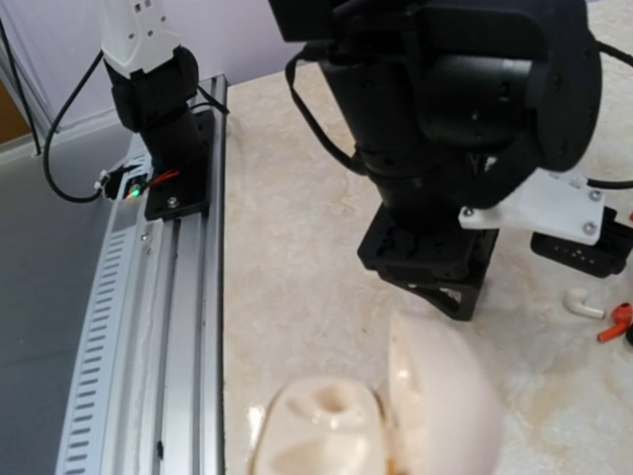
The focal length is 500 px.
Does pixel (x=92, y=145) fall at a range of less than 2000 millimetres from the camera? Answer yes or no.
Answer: Yes
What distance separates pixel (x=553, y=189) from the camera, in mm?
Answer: 247 millimetres
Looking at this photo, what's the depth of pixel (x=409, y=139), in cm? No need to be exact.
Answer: 24 centimetres
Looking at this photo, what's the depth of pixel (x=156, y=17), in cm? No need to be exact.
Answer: 43 centimetres
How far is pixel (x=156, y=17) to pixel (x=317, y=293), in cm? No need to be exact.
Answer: 29 centimetres
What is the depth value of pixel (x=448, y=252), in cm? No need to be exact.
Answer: 26 centimetres
